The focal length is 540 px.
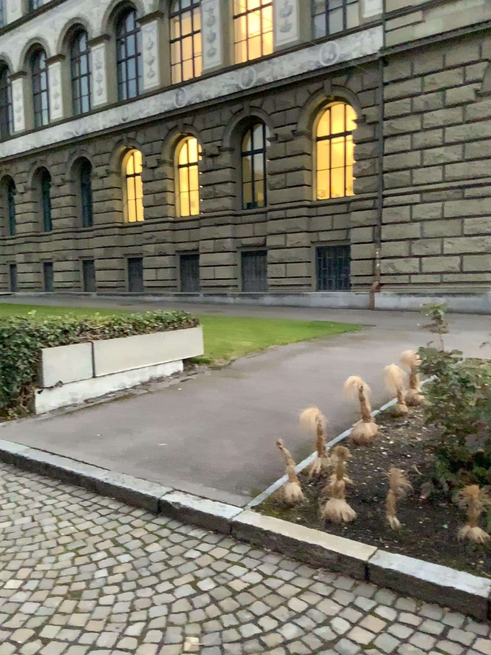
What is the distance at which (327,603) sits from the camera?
2.49m

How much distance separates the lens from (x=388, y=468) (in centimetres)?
346

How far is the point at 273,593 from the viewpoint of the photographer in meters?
2.58

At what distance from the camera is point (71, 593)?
8.65 ft

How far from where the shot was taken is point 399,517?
9.93ft

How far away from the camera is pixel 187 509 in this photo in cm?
343

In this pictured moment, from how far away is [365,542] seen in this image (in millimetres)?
2834

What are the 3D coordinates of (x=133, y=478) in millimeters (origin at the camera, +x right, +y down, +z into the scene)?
(-787, 1117, 3822)

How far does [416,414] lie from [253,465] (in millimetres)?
1387

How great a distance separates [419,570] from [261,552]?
0.84 m

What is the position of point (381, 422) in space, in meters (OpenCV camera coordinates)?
(1.11, 0.83, 4.41)

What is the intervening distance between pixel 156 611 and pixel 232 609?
1.15 feet

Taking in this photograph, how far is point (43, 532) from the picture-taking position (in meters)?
3.28

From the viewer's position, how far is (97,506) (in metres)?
3.62

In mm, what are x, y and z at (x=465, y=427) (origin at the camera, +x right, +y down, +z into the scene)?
(1291, 625, 3160)
